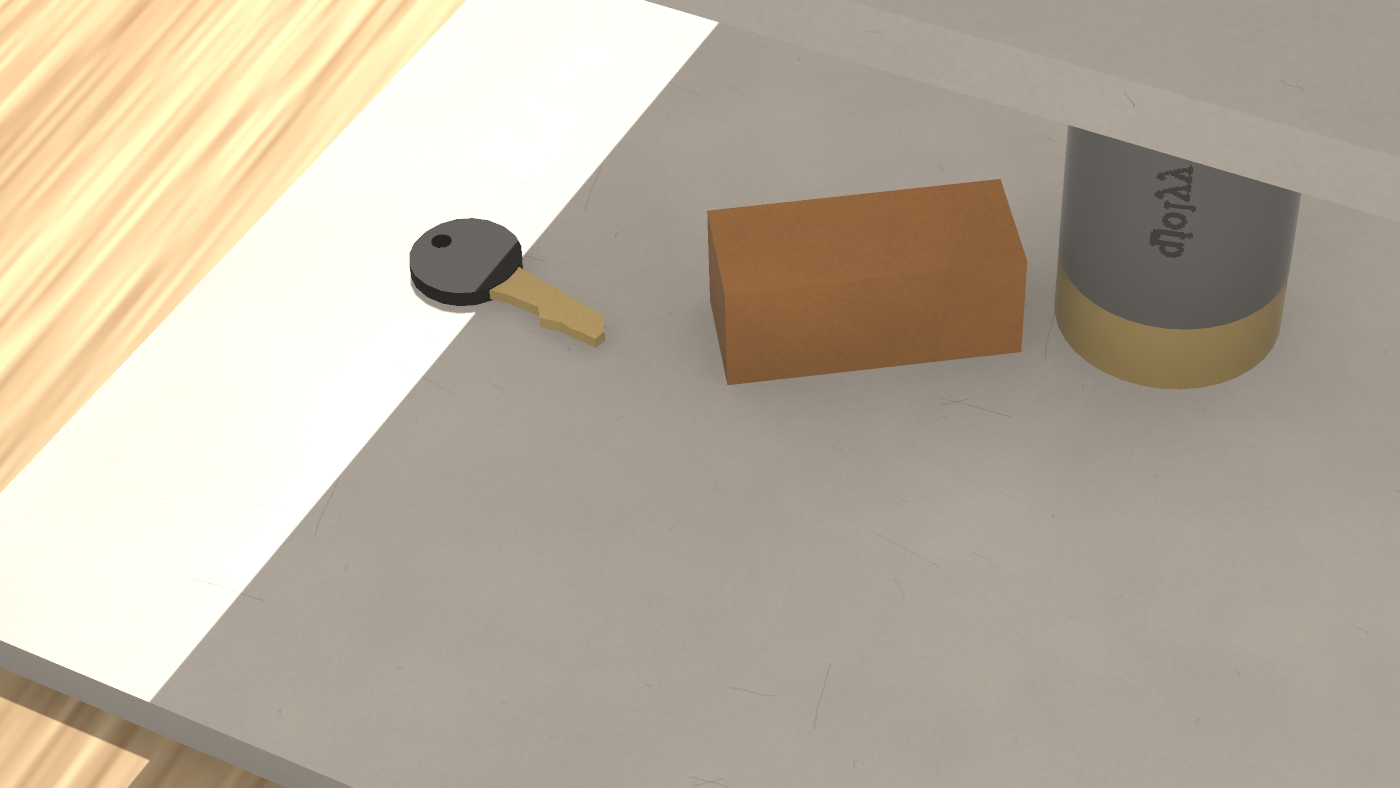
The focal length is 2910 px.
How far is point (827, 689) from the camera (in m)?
0.482
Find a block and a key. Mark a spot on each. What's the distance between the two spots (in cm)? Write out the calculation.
Block: at (866, 281), depth ≈ 52.2 cm
Key: at (494, 274), depth ≈ 55.4 cm
Difference in the image plane ≈ 6.9 cm
Depth difference = 55.4 − 52.2 = 3.2 cm
Straight-line distance = √(difference in the image plane² + depth difference²) = √(6.9² + 3.2²) = 7.6 cm
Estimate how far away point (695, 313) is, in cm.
54.9
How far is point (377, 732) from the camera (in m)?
0.478
